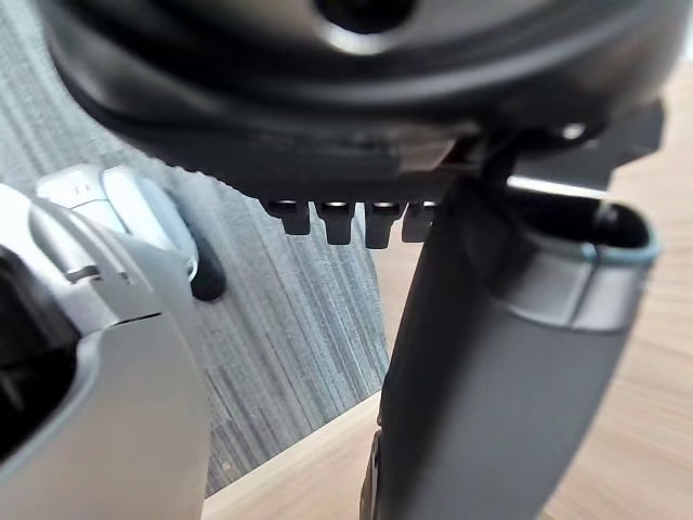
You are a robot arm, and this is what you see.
- more distant of the surface at [81, 247] / the surface at [264, 377]: surface at [264, 377]
- line length the surface at [264, 377] to the surface at [204, 220] (centimeters): 30.9
- true distance the surface at [669, 296] to the surface at [27, 317] (centimeters): 35.6
- true distance the surface at [81, 247] to the surface at [676, 222] (centimeters): 35.1
- the surface at [623, 434] camera distance (centimeters): 27.3
